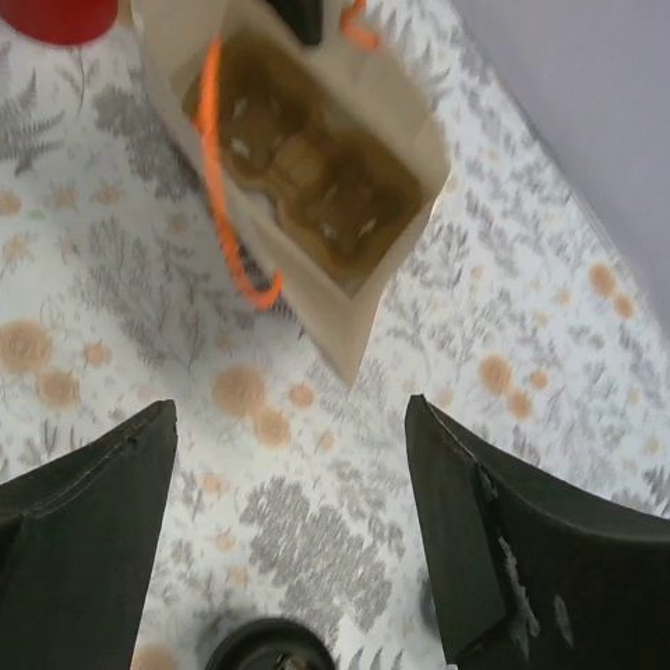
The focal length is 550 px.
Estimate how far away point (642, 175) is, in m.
0.600
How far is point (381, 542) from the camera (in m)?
0.478
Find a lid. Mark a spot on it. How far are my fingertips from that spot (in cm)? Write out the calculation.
Where the fingertips would meet: pixel (291, 411), depth ≈ 14.9 cm
Lid: pixel (265, 642), depth ≈ 33.1 cm
Forward = object depth − fingertip depth = 33.1 − 14.9 = 18.2 cm
Right of the fingertips ≈ -1.7 cm
Down from the fingertips ≈ 16.4 cm
Total distance = √(forward² + right² + down²) = √(18.2² + (-1.7)² + 16.4²) = 24.6 cm
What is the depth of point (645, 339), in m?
0.635
